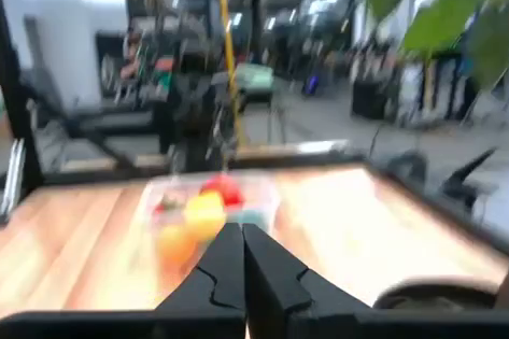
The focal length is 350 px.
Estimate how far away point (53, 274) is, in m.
0.45
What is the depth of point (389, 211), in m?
0.56
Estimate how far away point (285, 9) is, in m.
5.31
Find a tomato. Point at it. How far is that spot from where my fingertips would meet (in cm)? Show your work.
Where the fingertips would meet: at (247, 237), depth ≈ 10.9 cm
Tomato: at (221, 184), depth ≈ 47.9 cm
Forward = object depth − fingertip depth = 47.9 − 10.9 = 37.0 cm
Right of the fingertips ≈ 0.0 cm
Down from the fingertips ≈ -1.0 cm
Total distance = √(forward² + right² + down²) = √(37.0² + 0.0² + (-1.0)²) = 37.0 cm
